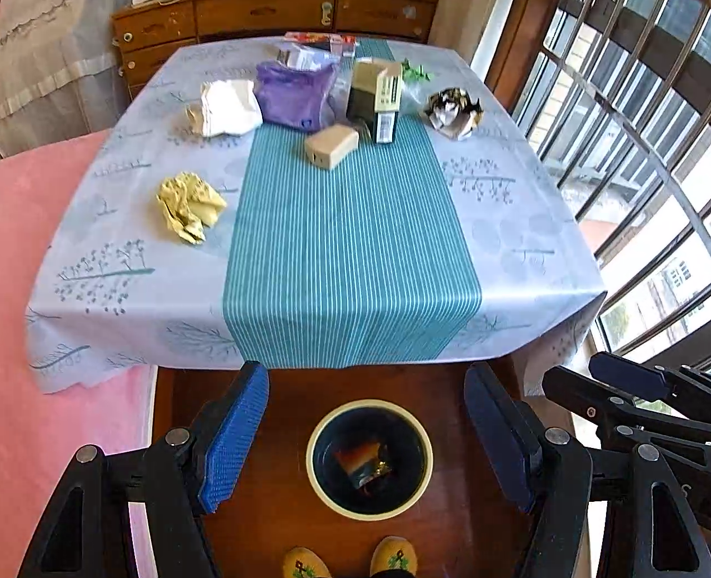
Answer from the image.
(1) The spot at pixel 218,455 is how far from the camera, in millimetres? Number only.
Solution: 72
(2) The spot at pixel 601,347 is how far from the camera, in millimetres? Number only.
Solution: 649
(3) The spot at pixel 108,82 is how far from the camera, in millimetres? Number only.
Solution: 941
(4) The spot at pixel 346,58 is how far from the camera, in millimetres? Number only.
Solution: 537
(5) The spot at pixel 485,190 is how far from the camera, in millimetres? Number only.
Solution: 368
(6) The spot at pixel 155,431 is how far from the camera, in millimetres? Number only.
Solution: 591
